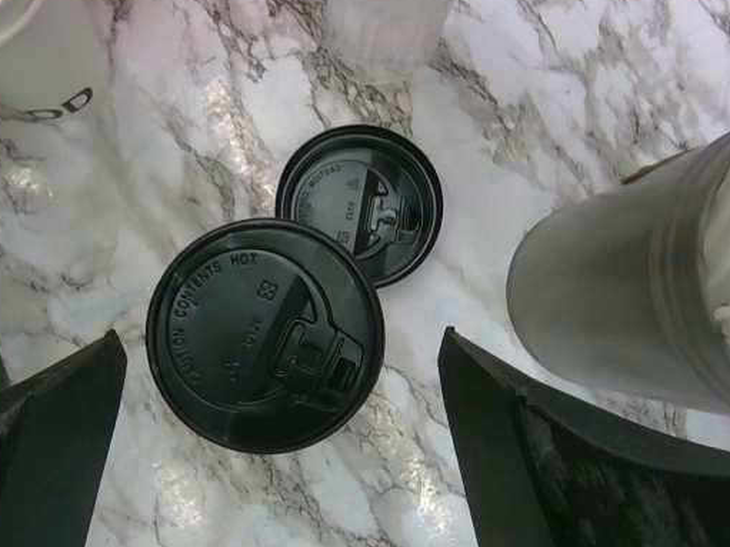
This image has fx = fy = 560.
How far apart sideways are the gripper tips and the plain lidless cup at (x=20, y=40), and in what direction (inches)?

left 4.3 in

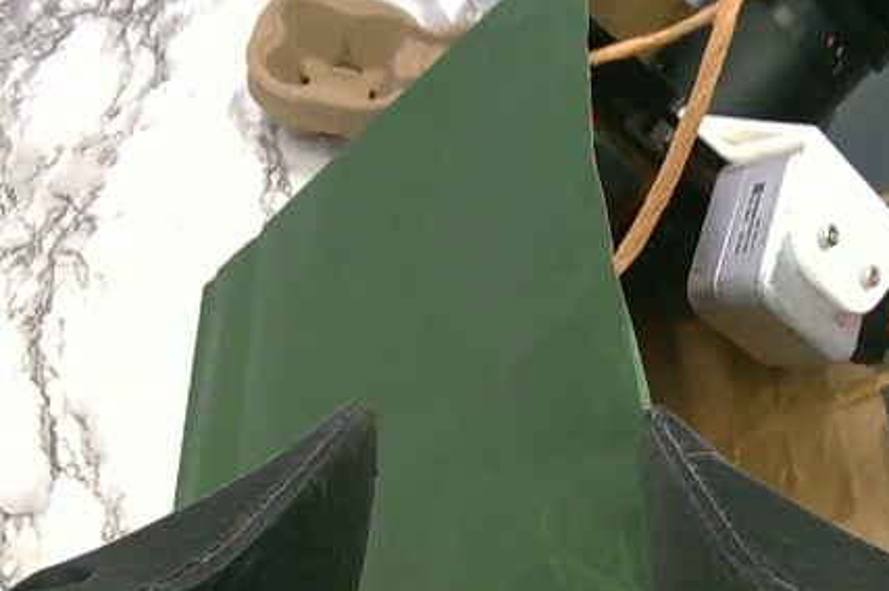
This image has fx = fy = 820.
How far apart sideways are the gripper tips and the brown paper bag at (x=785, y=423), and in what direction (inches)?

right 3.5 in

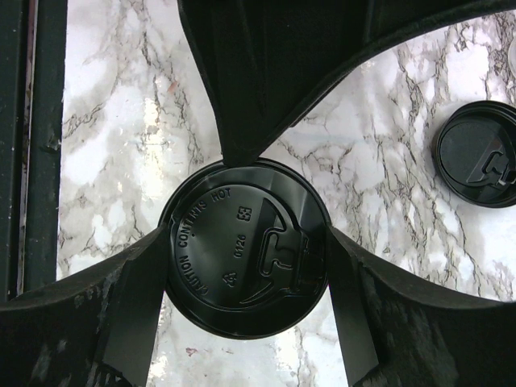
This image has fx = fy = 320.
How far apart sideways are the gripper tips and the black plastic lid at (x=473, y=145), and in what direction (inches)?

right 7.7 in

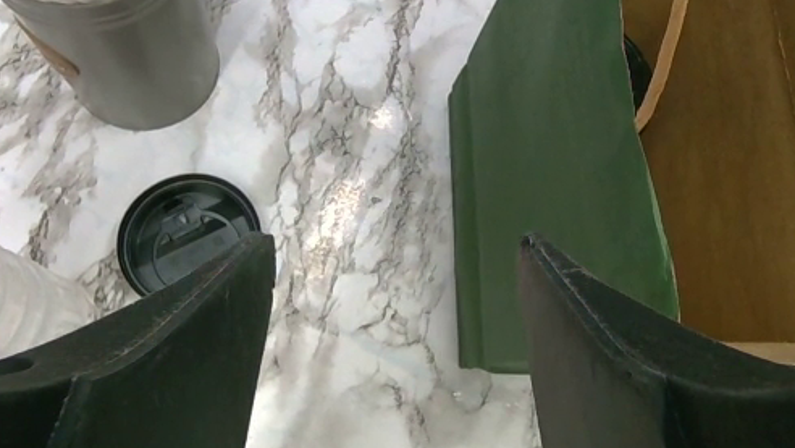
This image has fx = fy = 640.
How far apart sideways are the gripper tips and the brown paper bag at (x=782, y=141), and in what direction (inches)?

right 6.9 in

